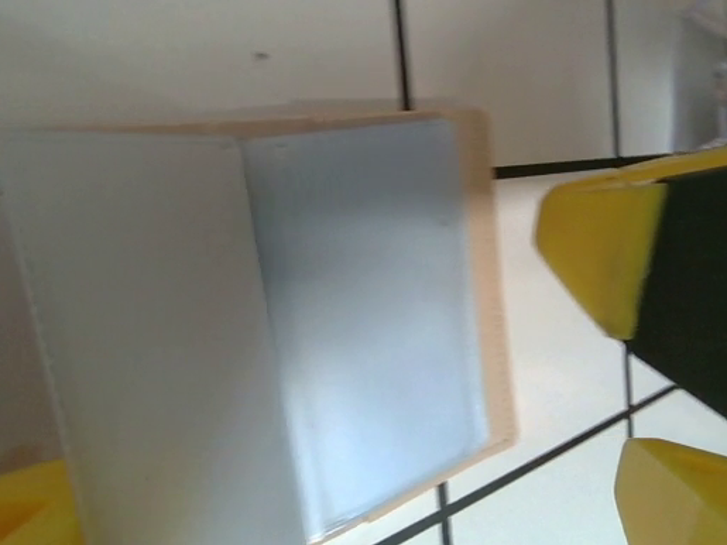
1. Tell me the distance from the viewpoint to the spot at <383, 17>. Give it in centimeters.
14.5
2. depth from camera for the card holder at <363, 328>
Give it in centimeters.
13.9
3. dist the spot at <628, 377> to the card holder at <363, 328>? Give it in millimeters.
136
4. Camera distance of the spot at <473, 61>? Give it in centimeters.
16.4
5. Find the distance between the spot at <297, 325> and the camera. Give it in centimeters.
12.9
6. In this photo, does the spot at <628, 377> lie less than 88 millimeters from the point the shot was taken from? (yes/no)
No.
